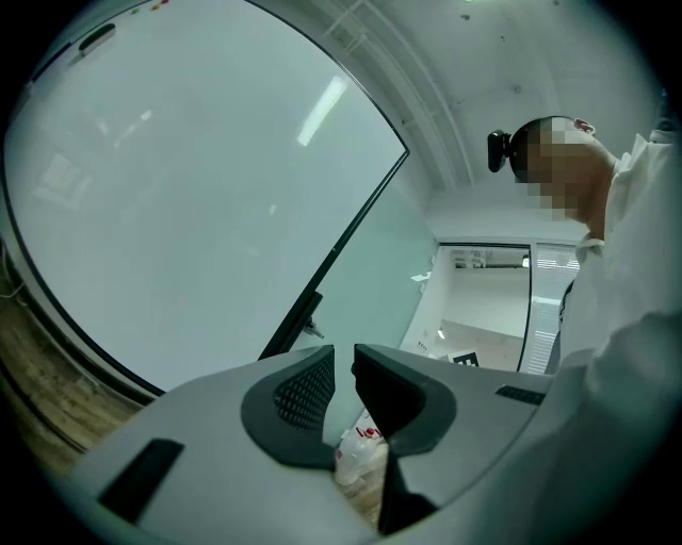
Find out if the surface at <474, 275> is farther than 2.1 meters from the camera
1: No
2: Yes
2: Yes
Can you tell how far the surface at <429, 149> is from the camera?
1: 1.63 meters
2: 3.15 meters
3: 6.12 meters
1: 1.63 meters
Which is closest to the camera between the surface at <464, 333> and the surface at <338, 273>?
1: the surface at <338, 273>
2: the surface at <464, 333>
1: the surface at <338, 273>
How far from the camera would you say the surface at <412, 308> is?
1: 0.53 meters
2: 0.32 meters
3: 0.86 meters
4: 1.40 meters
4: 1.40 meters
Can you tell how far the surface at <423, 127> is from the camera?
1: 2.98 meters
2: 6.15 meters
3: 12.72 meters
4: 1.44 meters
4: 1.44 meters
